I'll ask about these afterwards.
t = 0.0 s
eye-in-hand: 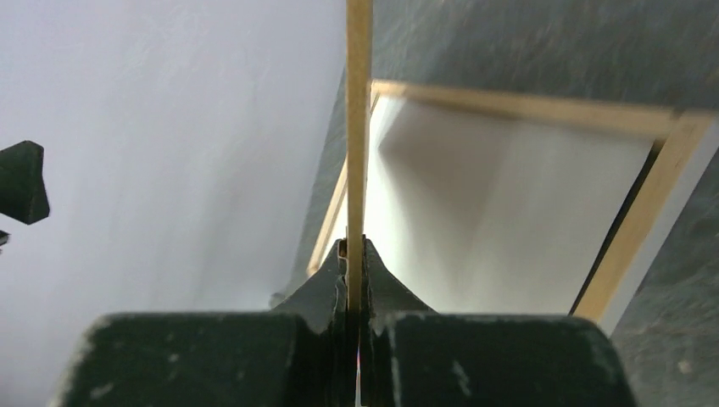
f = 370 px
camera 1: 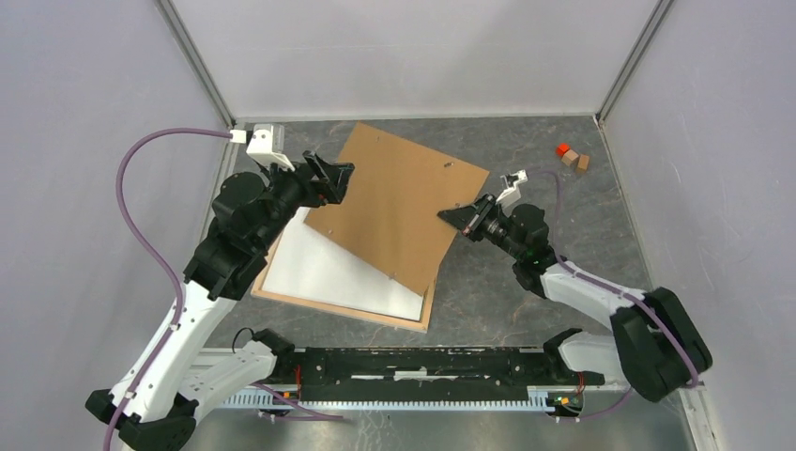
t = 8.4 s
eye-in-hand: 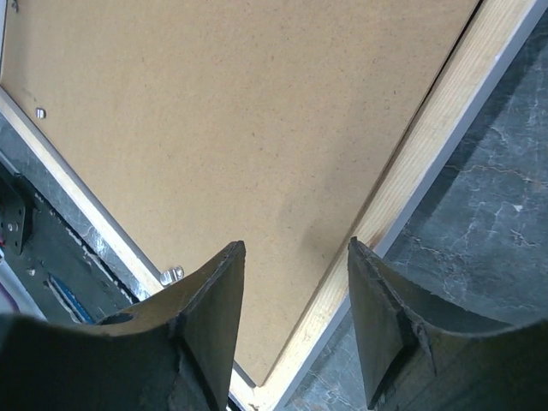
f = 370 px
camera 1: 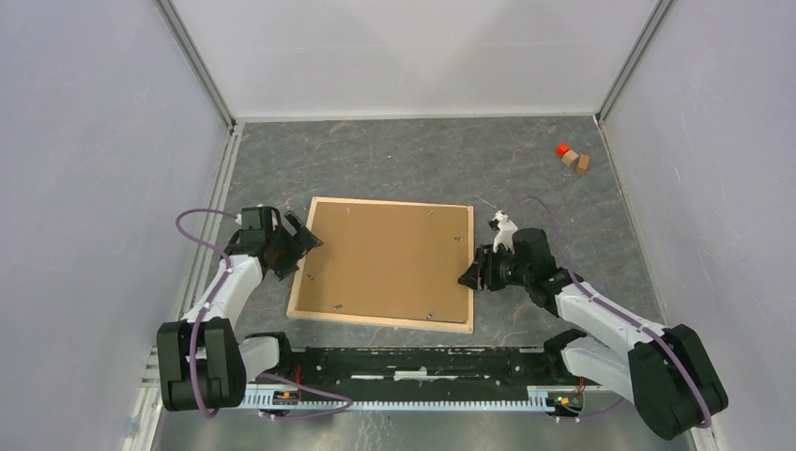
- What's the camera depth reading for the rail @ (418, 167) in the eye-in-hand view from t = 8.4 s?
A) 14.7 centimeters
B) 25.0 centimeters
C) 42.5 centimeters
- A
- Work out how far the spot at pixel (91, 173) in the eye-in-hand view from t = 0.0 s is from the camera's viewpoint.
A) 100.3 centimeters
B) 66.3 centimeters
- B
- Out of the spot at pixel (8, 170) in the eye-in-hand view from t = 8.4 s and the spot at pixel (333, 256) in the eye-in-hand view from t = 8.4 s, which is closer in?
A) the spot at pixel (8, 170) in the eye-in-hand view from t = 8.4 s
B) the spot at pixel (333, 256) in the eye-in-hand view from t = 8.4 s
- B
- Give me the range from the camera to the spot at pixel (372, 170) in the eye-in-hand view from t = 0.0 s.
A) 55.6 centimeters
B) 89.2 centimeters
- A
